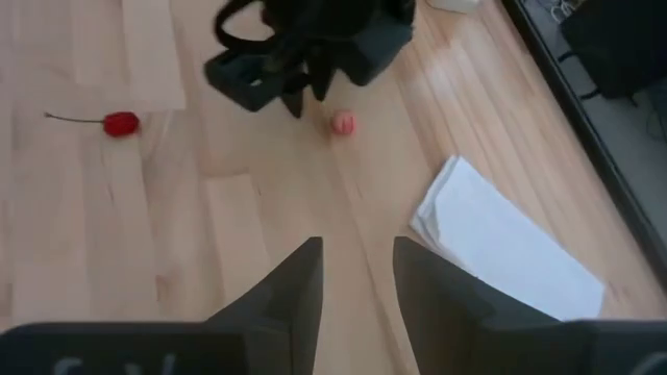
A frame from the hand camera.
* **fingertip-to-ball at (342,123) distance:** 28 centimetres.
